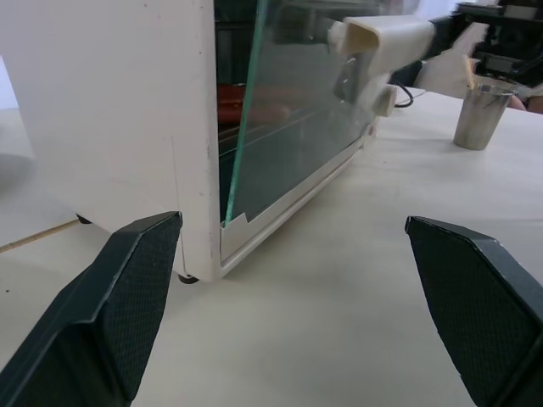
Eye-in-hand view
The depth of pixel (483, 331) is 68 mm.
The depth of pixel (478, 137) is 478 mm.
The depth of pixel (119, 234) is 76 mm.
The depth of pixel (175, 205) is 182 mm.
The depth of pixel (467, 13) is 255 mm.
The depth of pixel (511, 315) is 62 mm.
The picture puts pixel (503, 386) at a depth of 62 mm.
The vector from pixel (483, 331) to pixel (119, 234) has a length of 81 mm.
